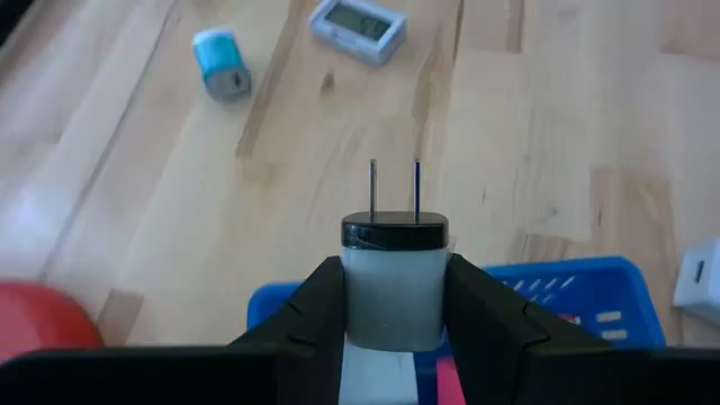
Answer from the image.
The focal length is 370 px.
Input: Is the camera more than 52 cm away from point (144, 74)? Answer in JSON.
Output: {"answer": false}
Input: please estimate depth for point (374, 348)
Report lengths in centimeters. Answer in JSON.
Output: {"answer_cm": 9.1}
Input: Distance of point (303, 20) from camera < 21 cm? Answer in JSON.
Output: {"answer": false}
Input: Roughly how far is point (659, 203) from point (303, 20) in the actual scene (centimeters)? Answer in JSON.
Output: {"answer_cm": 25.9}
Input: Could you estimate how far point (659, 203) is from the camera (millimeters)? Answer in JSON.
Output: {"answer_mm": 199}
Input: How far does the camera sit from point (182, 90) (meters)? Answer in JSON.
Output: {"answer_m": 0.256}
